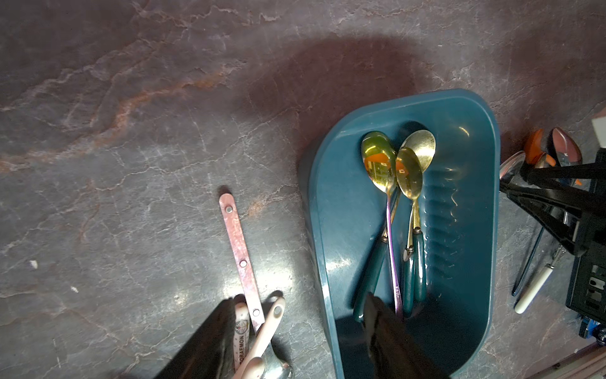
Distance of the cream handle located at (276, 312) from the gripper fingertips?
About 12.4 centimeters.

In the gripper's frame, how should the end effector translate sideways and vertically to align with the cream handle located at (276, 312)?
2.3 centimeters left and 10.1 centimeters down.

